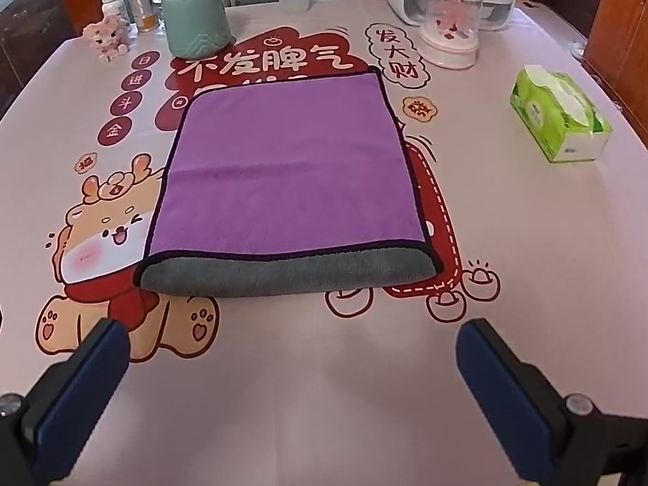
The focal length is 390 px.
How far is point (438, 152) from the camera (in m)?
0.456
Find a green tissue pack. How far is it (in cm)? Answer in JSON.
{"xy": [561, 118], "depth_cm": 40.0}
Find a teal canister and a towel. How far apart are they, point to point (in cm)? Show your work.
Teal canister: pixel (197, 29), depth: about 58.0 cm
Towel: pixel (290, 190), depth: about 42.9 cm
Gap across the image: about 31.4 cm
Depth gap = 58.0 - 42.9 = 15.1 cm
Straight-line distance = sqrt(gap across the image^2 + depth gap^2) = sqrt(31.4^2 + 15.1^2) = 34.8 cm
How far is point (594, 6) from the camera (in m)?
2.020
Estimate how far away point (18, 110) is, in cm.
61.0
